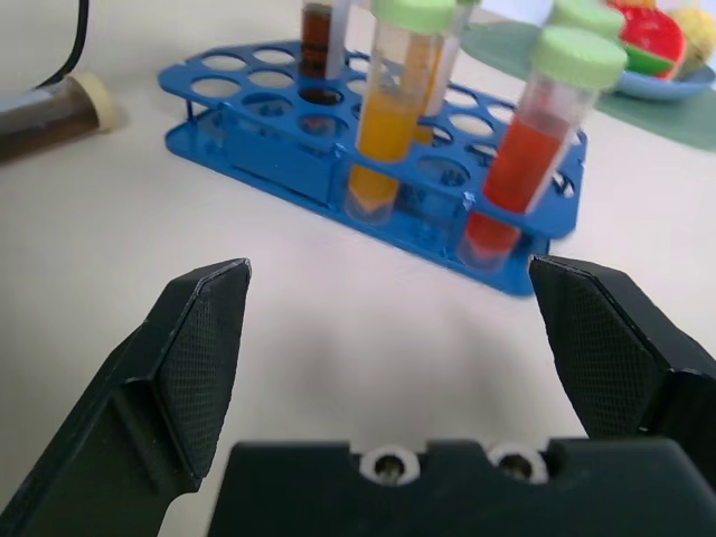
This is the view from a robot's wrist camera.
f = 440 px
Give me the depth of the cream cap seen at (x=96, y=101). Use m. approx. 0.263 metres
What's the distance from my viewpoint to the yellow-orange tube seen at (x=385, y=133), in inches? approx. 8.5 inches
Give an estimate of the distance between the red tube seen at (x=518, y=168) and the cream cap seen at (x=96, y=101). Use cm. approx. 24.4 centimetres
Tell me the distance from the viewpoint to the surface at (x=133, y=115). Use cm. approx. 29.0 centimetres
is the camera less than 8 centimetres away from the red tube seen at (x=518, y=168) no
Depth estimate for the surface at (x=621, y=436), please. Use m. approx. 0.069 metres
